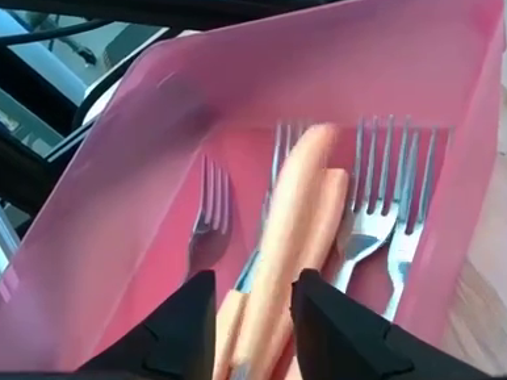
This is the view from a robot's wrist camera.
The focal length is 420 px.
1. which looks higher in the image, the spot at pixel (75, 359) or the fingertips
In the image, the fingertips appear higher than the spot at pixel (75, 359).
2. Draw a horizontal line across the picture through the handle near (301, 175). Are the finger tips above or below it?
In the picture, the finger tips are below the handle near (301, 175).
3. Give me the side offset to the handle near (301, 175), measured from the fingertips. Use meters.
Close to 0.028 meters to the right.
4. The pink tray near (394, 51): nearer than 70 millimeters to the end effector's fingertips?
no
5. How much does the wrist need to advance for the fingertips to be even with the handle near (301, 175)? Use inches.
Approx. 3.4 inches.
